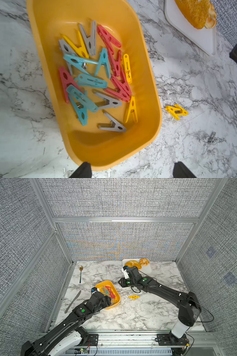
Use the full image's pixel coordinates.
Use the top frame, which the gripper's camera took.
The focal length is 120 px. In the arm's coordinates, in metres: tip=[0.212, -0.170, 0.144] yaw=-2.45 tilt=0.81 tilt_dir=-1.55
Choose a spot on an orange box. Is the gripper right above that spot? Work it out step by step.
Orange box: pixel (104, 148)
Going straight down, the gripper lands at: (89, 141)
Error right in the picture ≈ 0.022 m
Error up in the picture ≈ -0.012 m
Picture right, in the arm's axes = (cos(yaw), sin(yaw)) = (cos(-2.45), sin(-2.45)) = (-0.770, -0.638)
Picture up, in the arm's axes = (-sin(yaw), cos(yaw)) = (0.638, -0.770)
Move = error right · picture right + error up · picture up = 0.022 · (-0.770, -0.638) + (-0.012) · (0.638, -0.770) = (-0.025, -0.005) m
New position = tip + move = (0.212, -0.170) + (-0.025, -0.005) = (0.187, -0.175) m
Length of the move = √((-0.025)² + (-0.005)²) = 0.025 m
Lined up (within 0.02 m)? 0.025 ≥ 0.02, so no
